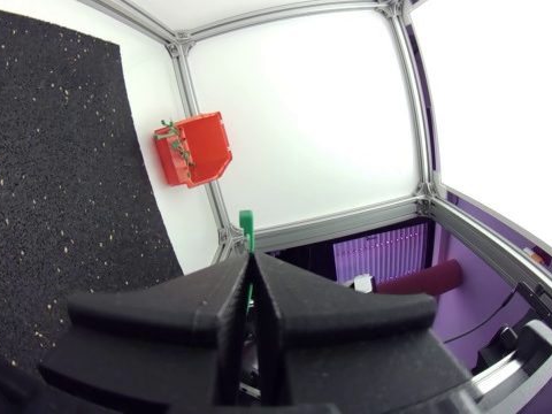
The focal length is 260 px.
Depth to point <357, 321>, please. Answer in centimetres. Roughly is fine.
roughly 4 centimetres
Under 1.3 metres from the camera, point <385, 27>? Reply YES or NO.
YES
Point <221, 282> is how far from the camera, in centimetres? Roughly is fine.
roughly 7 centimetres
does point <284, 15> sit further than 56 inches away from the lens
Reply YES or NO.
NO
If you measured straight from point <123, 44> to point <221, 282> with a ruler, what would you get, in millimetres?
roughly 584 millimetres
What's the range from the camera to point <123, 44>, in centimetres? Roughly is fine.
roughly 41 centimetres
